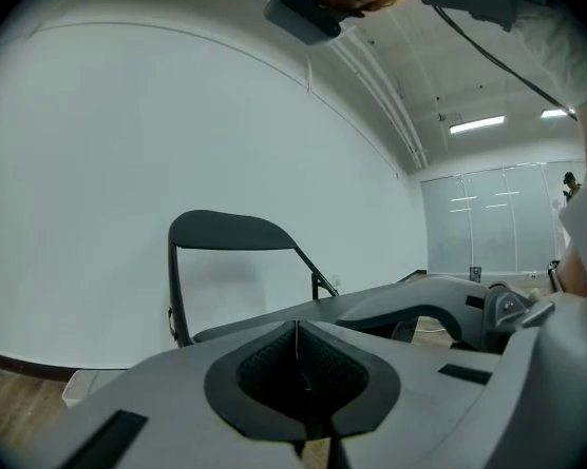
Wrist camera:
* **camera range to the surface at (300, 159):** 42.8 in
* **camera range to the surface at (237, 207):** 30.7 in
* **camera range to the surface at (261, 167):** 34.8 in
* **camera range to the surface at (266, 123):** 36.4 in
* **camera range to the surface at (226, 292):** 27.6 in
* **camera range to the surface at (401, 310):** 4.2 in
